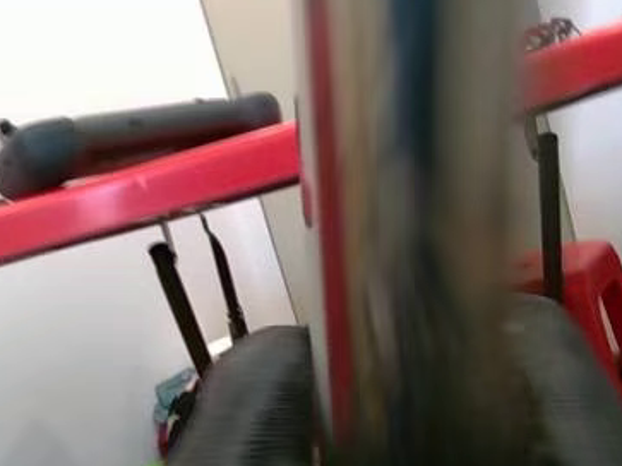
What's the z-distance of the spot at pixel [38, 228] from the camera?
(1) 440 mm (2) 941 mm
1
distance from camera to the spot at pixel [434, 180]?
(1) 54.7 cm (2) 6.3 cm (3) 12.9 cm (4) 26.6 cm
2
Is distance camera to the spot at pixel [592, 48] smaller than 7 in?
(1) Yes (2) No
2
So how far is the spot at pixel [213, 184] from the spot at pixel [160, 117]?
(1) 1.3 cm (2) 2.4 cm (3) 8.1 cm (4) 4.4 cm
3
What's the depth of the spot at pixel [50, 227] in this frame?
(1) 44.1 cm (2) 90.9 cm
1
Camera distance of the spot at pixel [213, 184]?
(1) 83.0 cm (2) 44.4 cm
2
